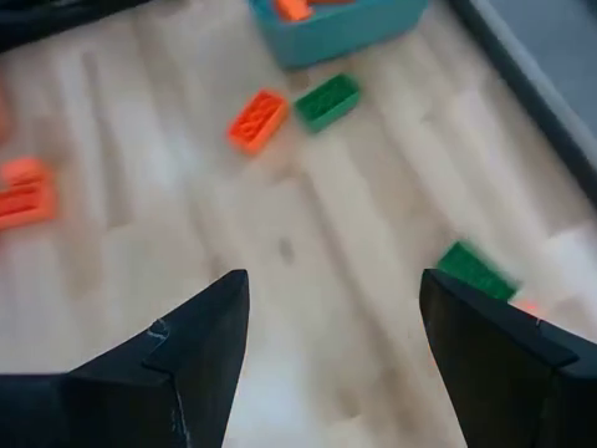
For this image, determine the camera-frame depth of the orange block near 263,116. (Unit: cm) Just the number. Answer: 40.9
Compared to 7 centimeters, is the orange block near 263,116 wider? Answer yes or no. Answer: no
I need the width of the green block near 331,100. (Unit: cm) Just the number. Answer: 3.8
